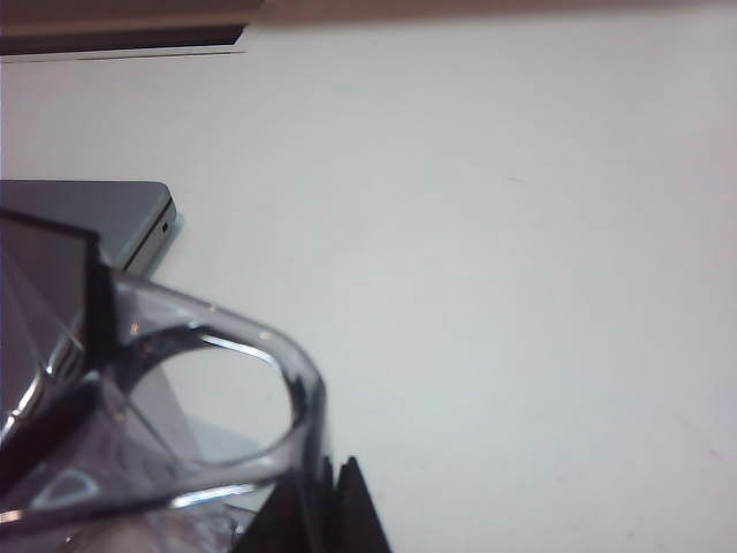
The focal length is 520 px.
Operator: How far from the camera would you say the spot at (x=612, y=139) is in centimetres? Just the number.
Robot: 29.2
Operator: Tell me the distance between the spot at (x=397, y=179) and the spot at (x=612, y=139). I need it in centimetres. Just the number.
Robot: 12.3
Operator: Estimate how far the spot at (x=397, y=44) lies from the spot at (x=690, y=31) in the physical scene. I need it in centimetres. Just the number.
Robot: 22.2
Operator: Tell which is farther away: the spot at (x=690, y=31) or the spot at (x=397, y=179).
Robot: spot at (x=690, y=31)
